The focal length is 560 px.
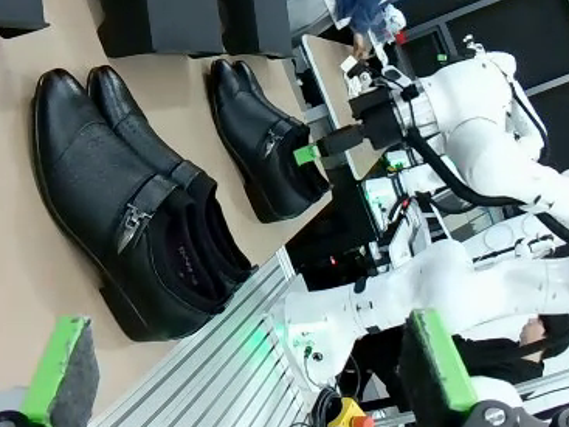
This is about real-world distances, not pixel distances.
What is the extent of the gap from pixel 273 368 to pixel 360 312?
201 mm

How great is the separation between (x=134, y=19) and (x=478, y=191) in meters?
0.52

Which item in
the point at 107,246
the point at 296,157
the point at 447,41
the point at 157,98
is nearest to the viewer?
the point at 107,246

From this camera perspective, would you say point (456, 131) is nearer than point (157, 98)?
No

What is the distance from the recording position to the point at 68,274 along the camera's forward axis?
1.528 ft

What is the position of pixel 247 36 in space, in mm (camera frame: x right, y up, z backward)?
(-65, 315, -968)

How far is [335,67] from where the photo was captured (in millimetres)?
2383

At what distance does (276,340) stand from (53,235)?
70.8cm

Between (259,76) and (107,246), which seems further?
(259,76)

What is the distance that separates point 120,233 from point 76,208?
1.73 inches

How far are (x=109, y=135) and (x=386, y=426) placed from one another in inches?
42.12

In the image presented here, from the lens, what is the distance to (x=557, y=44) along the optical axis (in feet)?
14.36

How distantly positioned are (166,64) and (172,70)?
0.051ft

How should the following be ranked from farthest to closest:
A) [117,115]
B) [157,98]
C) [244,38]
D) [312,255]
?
1. [312,255]
2. [244,38]
3. [157,98]
4. [117,115]

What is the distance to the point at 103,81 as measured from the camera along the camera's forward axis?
1.762ft

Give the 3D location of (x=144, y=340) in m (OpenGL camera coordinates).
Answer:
(-0.130, -0.122, -0.512)

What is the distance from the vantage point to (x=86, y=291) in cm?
47.8

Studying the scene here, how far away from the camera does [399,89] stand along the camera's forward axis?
0.83 m

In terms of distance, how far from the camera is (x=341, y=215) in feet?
7.47

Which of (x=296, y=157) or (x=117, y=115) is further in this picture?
(x=296, y=157)

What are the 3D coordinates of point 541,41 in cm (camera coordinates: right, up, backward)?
(227.6, 146.2, -441.9)

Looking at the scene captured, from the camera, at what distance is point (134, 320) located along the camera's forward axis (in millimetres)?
494

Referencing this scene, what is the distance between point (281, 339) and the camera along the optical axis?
3.637 feet
